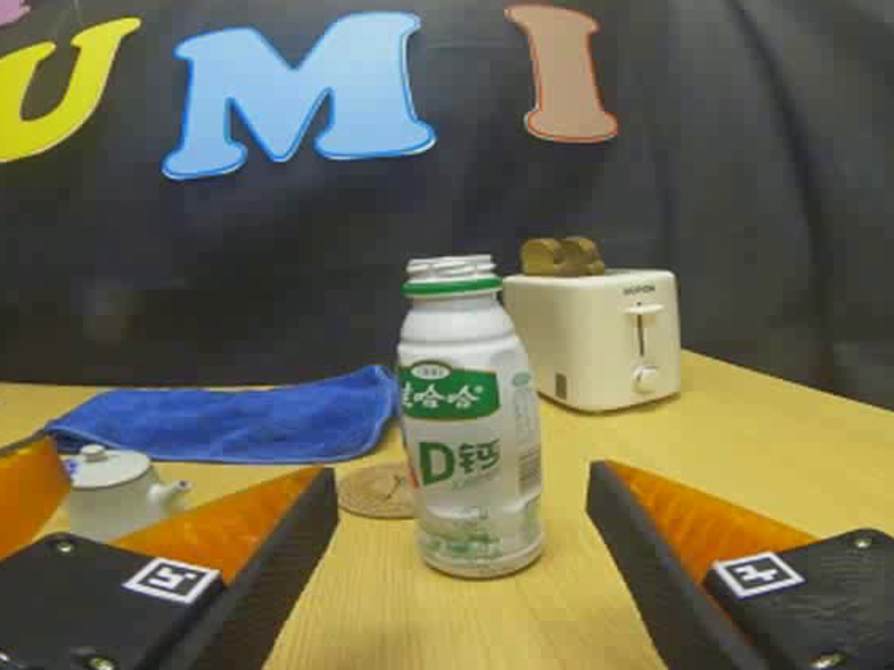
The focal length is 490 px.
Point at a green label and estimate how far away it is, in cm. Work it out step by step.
Position in the image: (444, 393)
Edges: (401, 390), (498, 390)
Size in pixels = 498 - 401 = 97 px
Real size ≈ 4.0 cm
Distance = focal length · real size / size in pixels = 490 · 4.0 / 97 = 20.2 cm
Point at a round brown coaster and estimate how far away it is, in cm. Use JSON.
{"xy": [373, 494], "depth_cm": 30.0}
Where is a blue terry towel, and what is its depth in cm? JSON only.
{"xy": [309, 422], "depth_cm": 41.1}
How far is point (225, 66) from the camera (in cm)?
51.8
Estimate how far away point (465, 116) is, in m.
0.575
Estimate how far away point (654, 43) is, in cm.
55.9
